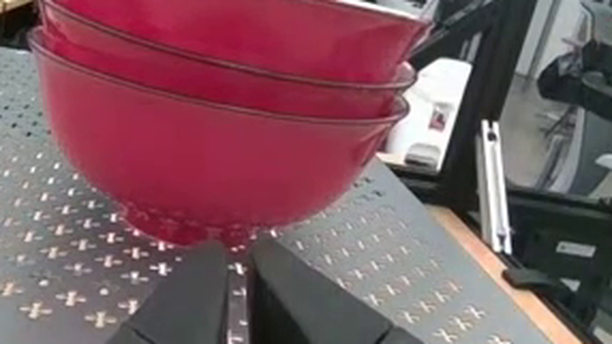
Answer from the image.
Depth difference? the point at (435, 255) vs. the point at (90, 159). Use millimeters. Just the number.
75
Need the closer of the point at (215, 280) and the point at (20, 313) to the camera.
point at (215, 280)
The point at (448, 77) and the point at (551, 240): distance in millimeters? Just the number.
223
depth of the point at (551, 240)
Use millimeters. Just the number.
872
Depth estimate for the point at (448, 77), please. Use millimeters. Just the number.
857
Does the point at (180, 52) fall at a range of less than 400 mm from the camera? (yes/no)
Yes
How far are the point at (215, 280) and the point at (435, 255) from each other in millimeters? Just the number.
181
